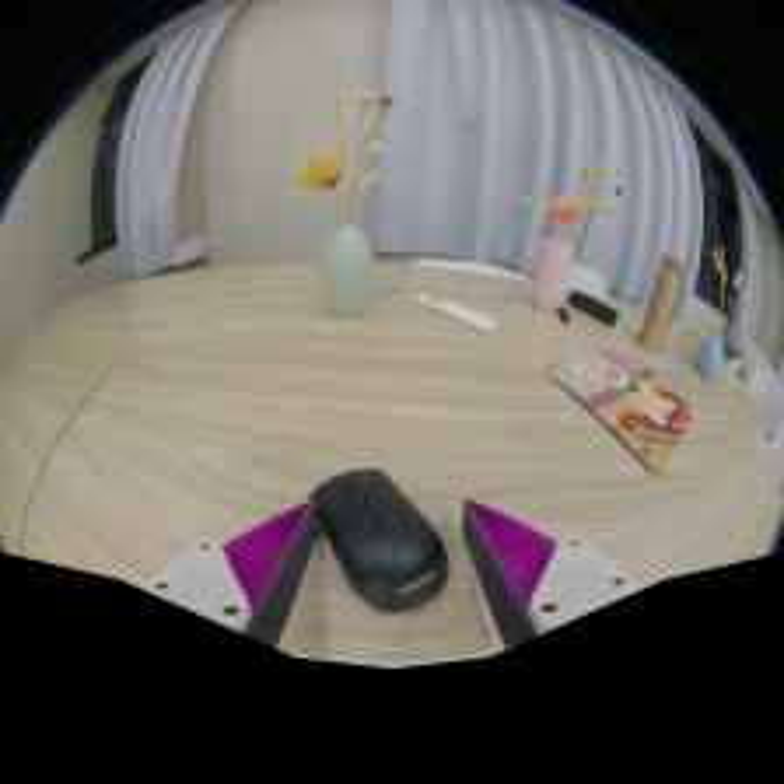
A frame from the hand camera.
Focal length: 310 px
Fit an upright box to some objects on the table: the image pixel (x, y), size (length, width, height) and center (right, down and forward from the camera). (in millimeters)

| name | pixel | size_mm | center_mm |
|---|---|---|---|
| black computer mouse | [383, 544] | [91, 50, 47] | [-9, 85, 161] |

